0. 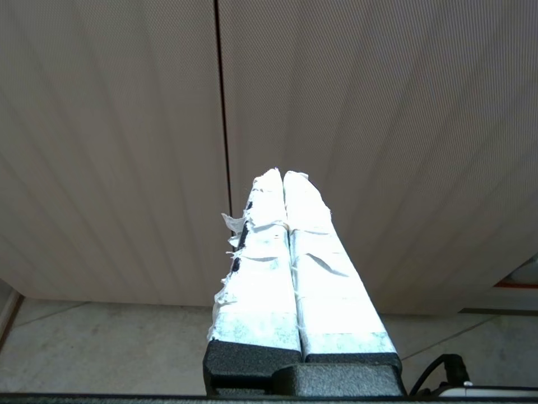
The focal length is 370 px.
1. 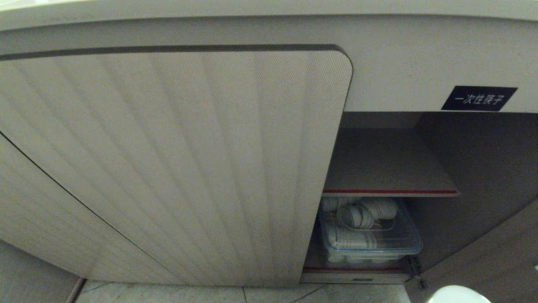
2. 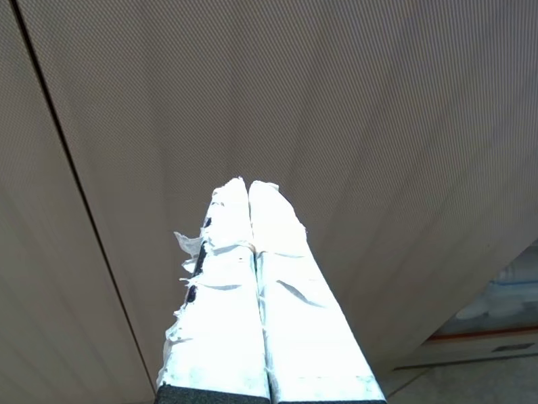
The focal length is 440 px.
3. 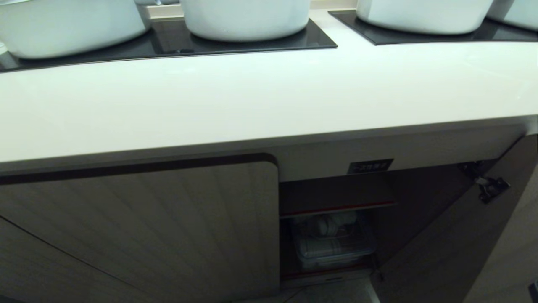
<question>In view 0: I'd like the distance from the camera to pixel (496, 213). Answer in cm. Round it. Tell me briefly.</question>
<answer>It's about 43 centimetres away.</answer>
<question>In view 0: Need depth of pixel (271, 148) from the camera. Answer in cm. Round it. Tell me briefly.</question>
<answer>34 centimetres.</answer>
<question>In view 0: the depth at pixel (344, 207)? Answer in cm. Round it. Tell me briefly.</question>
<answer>Looks like 42 centimetres.</answer>
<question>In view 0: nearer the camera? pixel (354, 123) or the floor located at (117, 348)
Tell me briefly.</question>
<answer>The closer one is pixel (354, 123).</answer>
